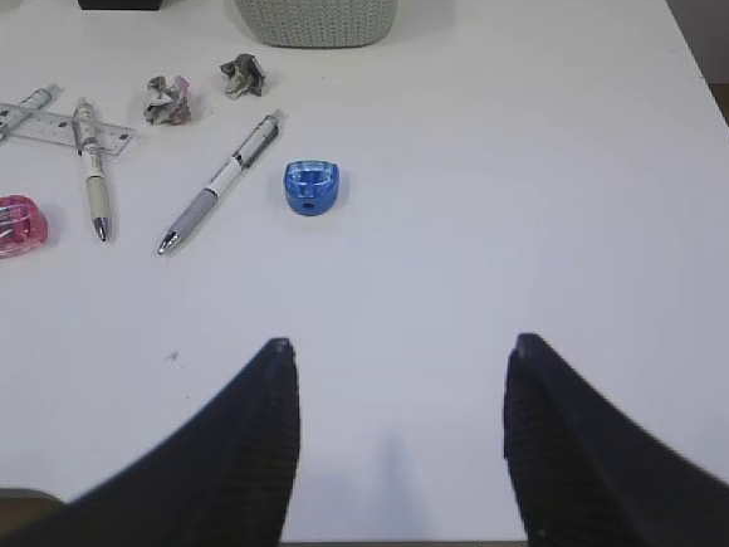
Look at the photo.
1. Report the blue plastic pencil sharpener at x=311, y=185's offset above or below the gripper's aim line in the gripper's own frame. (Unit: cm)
down 7.6cm
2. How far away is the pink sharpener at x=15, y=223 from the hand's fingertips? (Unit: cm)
37.3cm
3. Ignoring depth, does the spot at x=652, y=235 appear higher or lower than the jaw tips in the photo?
higher
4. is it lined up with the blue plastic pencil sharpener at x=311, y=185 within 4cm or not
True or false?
false
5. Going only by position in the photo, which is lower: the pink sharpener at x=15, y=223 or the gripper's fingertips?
the gripper's fingertips
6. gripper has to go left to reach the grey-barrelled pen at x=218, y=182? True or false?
true
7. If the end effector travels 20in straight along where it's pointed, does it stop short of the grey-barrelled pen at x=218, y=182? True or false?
false
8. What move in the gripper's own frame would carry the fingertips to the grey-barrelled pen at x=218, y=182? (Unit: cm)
left 12.0cm, down 7.9cm, forward 30.7cm
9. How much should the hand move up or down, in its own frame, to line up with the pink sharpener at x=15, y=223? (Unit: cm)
down 9.1cm
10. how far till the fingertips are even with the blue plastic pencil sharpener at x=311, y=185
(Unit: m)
0.292m
